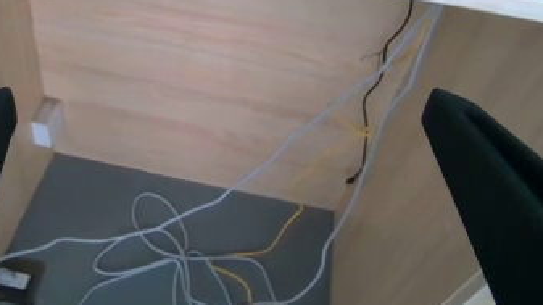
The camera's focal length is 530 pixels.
I'd like the distance from the camera to the point at (485, 213).
A: 11.6 centimetres B: 20.5 centimetres C: 6.6 centimetres
A
In this picture, how far from the camera is the point at (313, 4)?
A: 87.1 centimetres B: 34.3 centimetres C: 54.6 centimetres D: 21.5 centimetres
A
What's the depth to the point at (221, 167)?
A: 63.3 centimetres B: 232.9 centimetres C: 121.4 centimetres D: 33.0 centimetres
C
Measure how far the point at (313, 4) and the point at (381, 113) are from each other.
A: 108.1 centimetres B: 222.1 centimetres C: 52.6 centimetres D: 25.6 centimetres
D
Find the distance between the point at (128, 76) and the camera.
A: 102.4 centimetres B: 197.9 centimetres
A
Give me the range from the camera to the point at (115, 239).
A: 114.6 centimetres B: 80.3 centimetres C: 56.3 centimetres
A
Looking at this photo, what's the depth of the point at (381, 113)?
A: 207.7 centimetres B: 425.5 centimetres C: 101.4 centimetres
C
